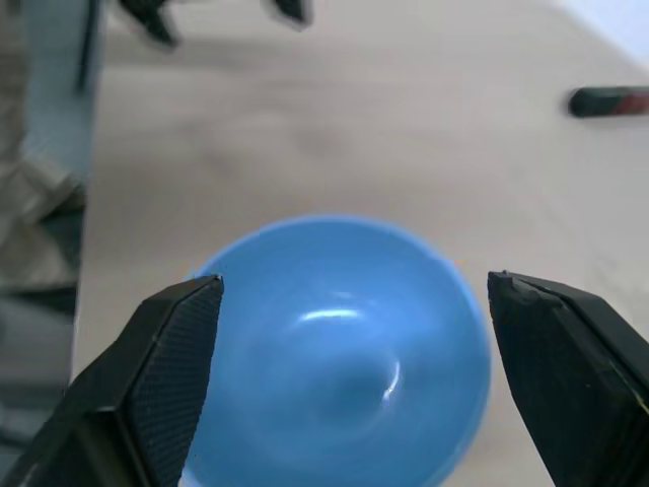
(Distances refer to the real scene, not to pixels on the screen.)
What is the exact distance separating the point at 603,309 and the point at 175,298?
0.259ft

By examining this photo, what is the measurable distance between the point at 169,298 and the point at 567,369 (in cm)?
7.4

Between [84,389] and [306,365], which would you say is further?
[306,365]

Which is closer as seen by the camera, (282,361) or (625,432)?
(625,432)

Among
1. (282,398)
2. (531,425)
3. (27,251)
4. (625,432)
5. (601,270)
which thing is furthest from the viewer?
(27,251)

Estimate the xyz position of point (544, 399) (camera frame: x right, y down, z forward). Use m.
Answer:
(0.042, 0.029, 0.075)

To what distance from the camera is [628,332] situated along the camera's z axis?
0.07m

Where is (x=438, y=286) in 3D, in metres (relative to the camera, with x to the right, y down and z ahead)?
(0.057, 0.021, 0.192)

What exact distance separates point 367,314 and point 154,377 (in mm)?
157

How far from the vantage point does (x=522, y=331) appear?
0.08m

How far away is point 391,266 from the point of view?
0.20 meters

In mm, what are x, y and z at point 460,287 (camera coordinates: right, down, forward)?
(65, 20, 184)

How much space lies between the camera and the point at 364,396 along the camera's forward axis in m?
0.20

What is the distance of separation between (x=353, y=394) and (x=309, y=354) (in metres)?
0.03

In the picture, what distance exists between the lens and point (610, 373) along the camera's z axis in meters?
0.06

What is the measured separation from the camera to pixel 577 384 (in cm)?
6.6

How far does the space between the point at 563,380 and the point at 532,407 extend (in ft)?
0.04

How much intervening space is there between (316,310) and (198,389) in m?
0.13

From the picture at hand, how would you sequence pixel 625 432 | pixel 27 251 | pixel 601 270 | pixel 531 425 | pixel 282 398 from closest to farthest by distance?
pixel 625 432, pixel 531 425, pixel 282 398, pixel 601 270, pixel 27 251

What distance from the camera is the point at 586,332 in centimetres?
6.8

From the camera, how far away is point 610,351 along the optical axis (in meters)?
0.06

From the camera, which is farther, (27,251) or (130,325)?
(27,251)

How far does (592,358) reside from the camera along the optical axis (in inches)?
2.50
